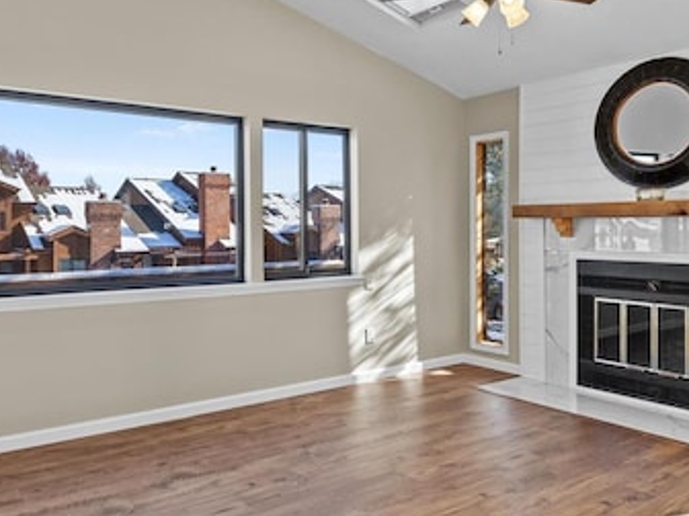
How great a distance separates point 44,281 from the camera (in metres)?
4.06

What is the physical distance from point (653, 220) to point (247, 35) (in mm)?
3259

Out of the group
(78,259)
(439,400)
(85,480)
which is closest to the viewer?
(85,480)

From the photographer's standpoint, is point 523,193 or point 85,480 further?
point 523,193

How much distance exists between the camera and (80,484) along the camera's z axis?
3366 millimetres

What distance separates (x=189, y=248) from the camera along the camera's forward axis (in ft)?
15.4

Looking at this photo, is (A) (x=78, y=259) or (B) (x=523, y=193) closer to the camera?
(A) (x=78, y=259)

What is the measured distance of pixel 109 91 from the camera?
417 cm

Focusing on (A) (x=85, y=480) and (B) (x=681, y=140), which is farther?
(B) (x=681, y=140)

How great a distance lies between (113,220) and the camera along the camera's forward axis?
434 centimetres

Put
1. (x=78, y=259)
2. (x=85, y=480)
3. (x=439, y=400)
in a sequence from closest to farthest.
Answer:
(x=85, y=480) → (x=78, y=259) → (x=439, y=400)

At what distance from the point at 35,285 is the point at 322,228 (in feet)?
7.53

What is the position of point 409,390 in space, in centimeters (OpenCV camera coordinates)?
(51, 107, 531)

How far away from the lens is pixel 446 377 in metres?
5.73

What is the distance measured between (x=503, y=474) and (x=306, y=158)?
2.85 m

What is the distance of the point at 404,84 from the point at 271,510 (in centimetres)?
393

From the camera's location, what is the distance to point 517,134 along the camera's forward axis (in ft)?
19.0

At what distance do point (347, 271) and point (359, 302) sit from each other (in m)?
0.29

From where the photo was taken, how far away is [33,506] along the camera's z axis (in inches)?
122

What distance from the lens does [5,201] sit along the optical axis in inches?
153

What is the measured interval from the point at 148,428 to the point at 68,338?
80 cm

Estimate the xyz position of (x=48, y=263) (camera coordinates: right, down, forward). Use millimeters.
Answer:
(-1910, 32, 4082)

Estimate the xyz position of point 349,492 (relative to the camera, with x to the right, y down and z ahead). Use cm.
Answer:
(2, 118, 331)
